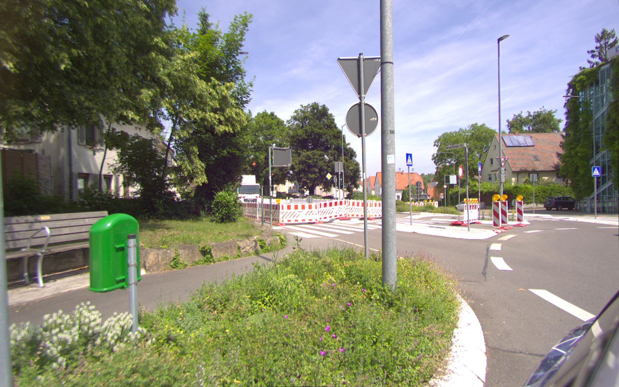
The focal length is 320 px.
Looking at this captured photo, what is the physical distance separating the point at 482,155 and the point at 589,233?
57915 millimetres

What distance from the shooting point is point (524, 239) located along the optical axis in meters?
10.6

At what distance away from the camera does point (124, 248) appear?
6.13 m

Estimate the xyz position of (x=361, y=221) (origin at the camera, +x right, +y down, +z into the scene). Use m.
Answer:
(3.10, 1.68, 17.75)

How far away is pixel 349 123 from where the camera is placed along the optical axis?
5.62 metres

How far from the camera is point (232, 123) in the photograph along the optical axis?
11461mm

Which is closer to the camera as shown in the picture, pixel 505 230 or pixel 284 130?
pixel 505 230

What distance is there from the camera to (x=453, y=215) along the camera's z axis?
20.9m

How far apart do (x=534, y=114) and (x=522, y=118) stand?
135 inches

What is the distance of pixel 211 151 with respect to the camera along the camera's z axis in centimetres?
1193

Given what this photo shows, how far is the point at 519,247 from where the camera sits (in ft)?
29.2

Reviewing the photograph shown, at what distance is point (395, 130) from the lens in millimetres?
3732

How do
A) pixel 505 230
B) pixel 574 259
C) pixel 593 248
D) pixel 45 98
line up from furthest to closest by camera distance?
pixel 505 230 → pixel 593 248 → pixel 574 259 → pixel 45 98

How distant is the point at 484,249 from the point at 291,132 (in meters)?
35.6

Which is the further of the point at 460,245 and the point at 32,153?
the point at 32,153

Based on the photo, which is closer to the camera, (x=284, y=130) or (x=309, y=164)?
(x=309, y=164)

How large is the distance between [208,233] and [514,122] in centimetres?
7561

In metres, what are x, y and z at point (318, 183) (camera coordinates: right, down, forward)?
(1.76, -0.90, 43.30)

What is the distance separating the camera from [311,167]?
1596 inches

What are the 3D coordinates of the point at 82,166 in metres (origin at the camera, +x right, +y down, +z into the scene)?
(-11.51, -1.16, 16.53)

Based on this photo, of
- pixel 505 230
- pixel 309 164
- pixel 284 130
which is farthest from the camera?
pixel 284 130

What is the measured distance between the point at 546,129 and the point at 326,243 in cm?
7111

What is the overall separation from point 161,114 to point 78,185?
35.1ft
